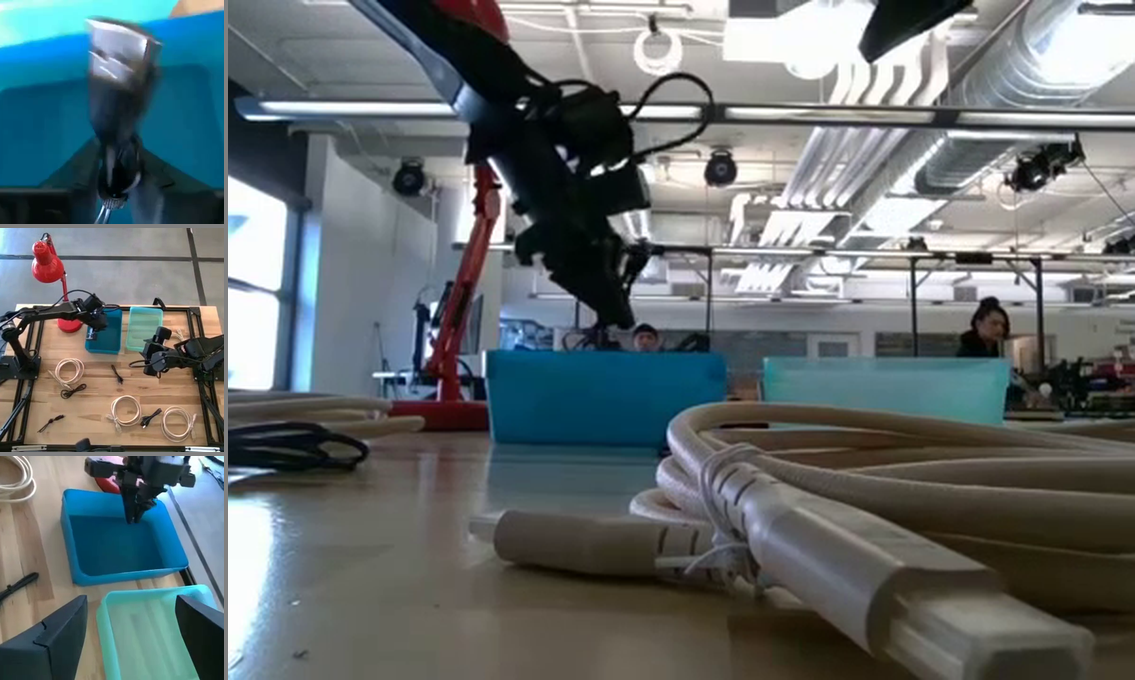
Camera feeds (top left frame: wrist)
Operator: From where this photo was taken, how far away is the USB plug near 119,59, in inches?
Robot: 2.5in
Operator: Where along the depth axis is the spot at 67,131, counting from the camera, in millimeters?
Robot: 208mm
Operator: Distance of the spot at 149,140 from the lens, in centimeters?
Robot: 20.2cm
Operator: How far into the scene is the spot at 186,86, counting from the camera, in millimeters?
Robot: 212mm
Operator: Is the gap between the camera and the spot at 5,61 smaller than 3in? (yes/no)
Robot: No
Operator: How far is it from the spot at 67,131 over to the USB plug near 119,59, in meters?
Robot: 0.158m
